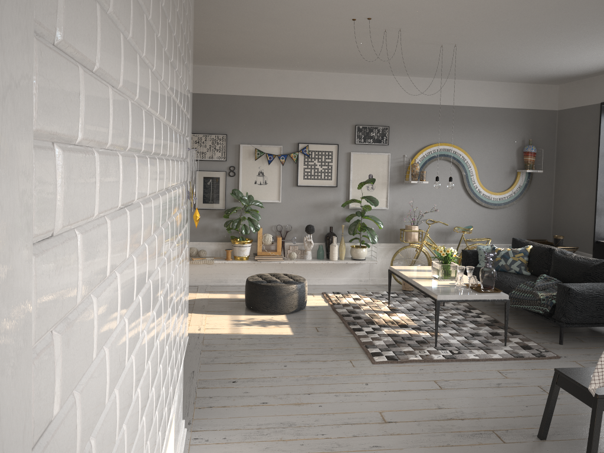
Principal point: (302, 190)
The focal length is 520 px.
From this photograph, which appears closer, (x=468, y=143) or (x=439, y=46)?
(x=439, y=46)

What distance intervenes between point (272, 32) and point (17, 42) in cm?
491

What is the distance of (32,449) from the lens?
0.61 m

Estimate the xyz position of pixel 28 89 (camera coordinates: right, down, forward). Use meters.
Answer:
(-0.29, -0.11, 0.55)

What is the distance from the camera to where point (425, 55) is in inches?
238

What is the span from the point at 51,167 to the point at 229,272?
675 cm

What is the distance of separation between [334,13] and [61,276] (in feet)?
13.9

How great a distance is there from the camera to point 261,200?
7.24 metres

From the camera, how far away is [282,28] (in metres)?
5.05

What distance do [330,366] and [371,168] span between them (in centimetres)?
364

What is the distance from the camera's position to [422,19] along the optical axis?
464cm

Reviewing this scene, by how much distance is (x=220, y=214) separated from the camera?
7194 millimetres

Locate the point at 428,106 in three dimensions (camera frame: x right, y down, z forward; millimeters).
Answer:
(1830, -1220, 7549)

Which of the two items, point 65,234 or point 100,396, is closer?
point 65,234

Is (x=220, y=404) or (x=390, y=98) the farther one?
(x=390, y=98)

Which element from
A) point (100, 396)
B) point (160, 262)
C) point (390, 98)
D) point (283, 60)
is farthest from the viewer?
point (390, 98)

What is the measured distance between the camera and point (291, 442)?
3148mm

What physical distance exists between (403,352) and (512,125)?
14.7 feet

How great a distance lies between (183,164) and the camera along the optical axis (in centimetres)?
256

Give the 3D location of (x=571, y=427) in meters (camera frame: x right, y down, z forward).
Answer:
(1.77, 1.55, 3.43)

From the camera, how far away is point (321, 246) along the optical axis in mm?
7239

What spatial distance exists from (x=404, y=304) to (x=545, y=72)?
11.7 feet

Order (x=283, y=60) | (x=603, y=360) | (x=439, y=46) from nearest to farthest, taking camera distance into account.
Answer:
(x=603, y=360), (x=439, y=46), (x=283, y=60)
